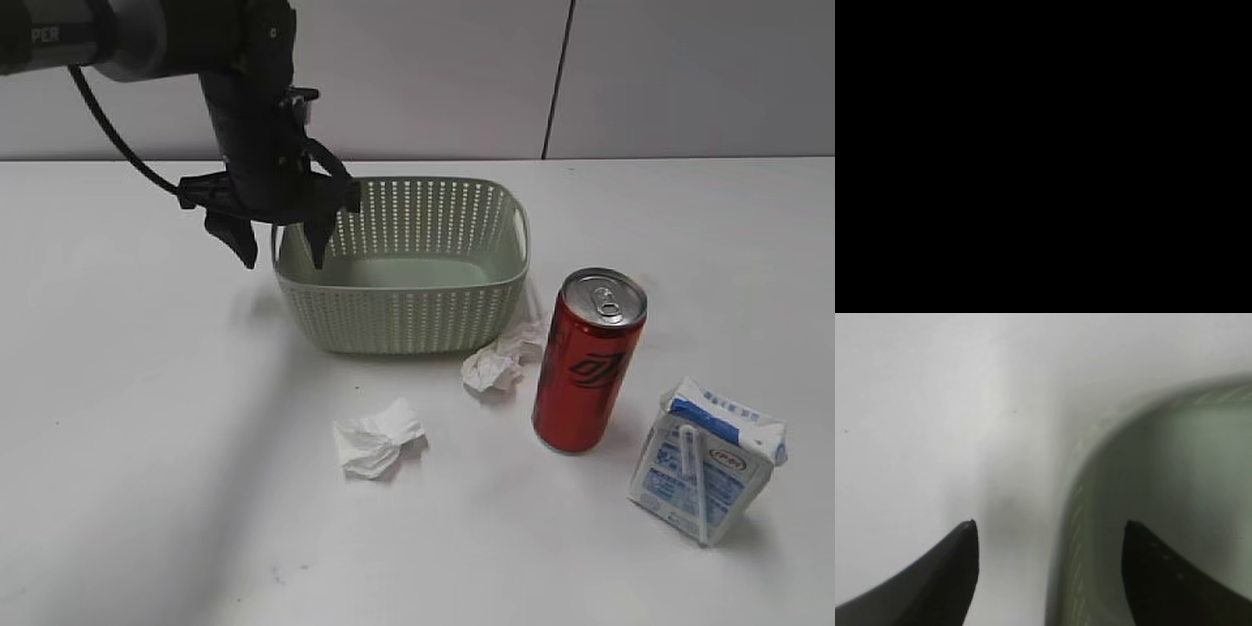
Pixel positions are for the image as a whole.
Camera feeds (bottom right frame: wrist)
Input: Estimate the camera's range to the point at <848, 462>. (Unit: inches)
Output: 6.8 inches
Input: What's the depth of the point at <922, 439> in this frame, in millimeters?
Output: 169 millimeters
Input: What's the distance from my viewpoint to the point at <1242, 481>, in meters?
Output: 0.159 meters
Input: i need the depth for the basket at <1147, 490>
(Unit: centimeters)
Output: 16.3 centimeters
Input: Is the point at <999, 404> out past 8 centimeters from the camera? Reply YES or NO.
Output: YES
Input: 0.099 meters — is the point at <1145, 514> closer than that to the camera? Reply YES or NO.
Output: NO
